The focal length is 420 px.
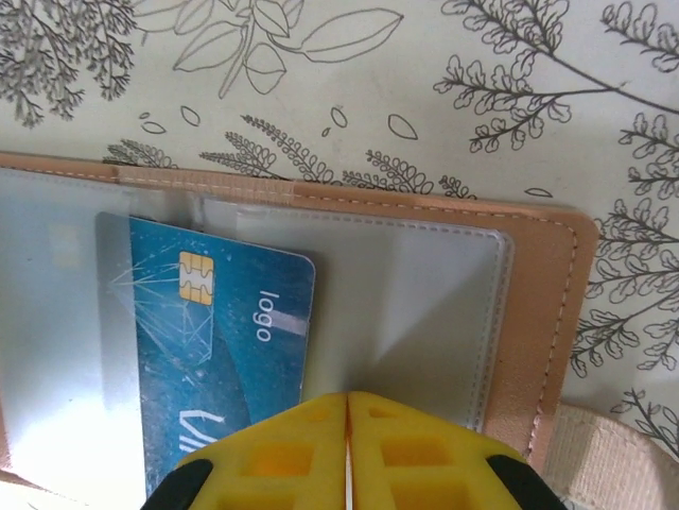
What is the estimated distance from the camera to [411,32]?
3.09 inches

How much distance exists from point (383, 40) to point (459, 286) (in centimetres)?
5.1

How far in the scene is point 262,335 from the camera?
9.7 centimetres

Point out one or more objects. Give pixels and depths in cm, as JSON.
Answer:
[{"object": "card holder", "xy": [541, 308], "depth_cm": 8.3}]

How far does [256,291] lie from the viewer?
0.310ft

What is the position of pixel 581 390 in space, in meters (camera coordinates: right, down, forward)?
(0.051, 0.029, 0.087)

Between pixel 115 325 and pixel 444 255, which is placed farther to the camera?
pixel 115 325

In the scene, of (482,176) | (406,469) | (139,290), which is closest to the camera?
(406,469)

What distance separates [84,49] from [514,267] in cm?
10.8

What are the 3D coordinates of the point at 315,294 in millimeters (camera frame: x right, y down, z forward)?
(-6, 9, 94)

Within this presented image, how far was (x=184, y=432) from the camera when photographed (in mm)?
112

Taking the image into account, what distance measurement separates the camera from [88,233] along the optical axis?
10.5cm

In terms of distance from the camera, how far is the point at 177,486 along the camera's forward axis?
57mm

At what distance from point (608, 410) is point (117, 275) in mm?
119

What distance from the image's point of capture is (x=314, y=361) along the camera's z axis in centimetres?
9.7

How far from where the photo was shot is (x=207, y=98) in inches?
3.59

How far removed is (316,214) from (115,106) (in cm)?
5.5

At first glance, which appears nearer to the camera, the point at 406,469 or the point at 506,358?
the point at 406,469
